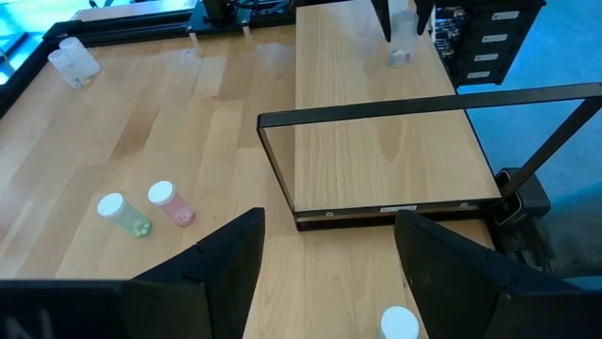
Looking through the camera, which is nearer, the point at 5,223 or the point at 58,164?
the point at 5,223

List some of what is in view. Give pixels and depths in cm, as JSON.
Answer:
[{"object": "pink bottle", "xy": [171, 203], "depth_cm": 32.2}, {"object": "greenish bottle", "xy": [123, 216], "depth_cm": 31.9}]

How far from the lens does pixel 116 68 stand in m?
0.58

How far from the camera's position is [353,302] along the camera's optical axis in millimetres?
290

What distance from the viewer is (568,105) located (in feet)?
0.64

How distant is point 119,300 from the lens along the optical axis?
0.04 metres

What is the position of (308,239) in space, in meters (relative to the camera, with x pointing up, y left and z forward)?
(-0.073, -0.006, 0.332)

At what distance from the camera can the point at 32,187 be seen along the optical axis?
422 millimetres

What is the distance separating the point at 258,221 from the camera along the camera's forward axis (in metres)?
0.09

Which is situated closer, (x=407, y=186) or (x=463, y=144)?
(x=407, y=186)

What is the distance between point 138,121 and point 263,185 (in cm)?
25.3

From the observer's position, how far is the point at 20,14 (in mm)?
2993

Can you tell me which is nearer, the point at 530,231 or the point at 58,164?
the point at 530,231

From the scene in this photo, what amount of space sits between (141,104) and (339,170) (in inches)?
14.63

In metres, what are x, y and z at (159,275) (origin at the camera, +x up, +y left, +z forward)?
(-0.021, 0.029, 0.061)

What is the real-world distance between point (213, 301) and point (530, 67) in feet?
7.16

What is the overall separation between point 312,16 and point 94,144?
40.8 cm

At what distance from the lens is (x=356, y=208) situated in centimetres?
29.9
